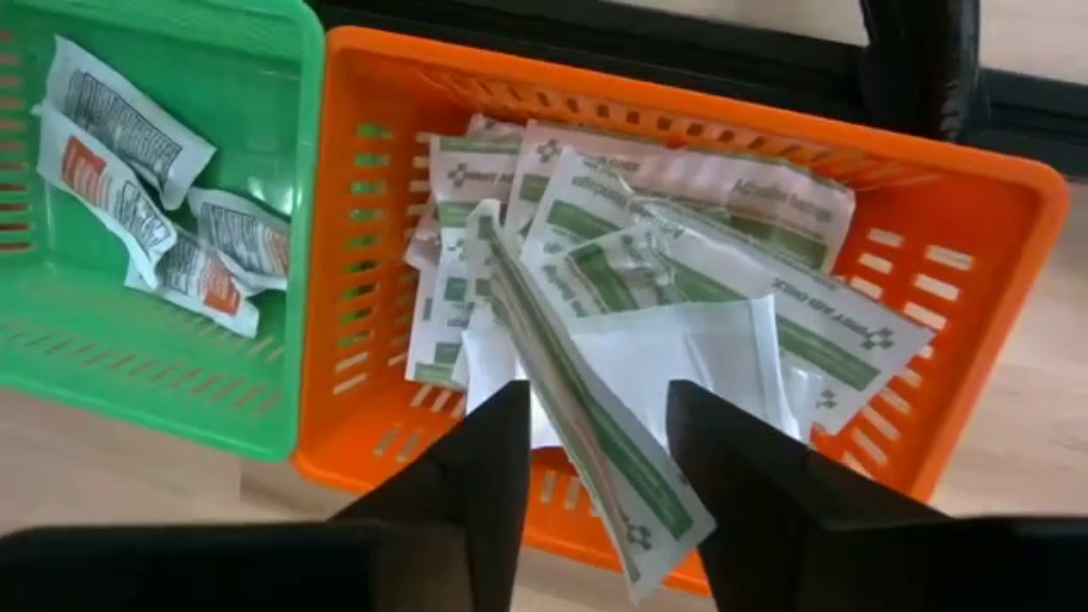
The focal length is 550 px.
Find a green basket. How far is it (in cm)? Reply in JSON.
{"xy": [107, 351], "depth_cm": 16.8}
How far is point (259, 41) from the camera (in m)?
0.146
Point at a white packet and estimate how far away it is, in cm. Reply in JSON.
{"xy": [92, 94], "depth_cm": 17.9}
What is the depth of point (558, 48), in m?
0.147
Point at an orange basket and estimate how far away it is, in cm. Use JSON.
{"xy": [961, 206], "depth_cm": 11.3}
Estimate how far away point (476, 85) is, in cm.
12.5
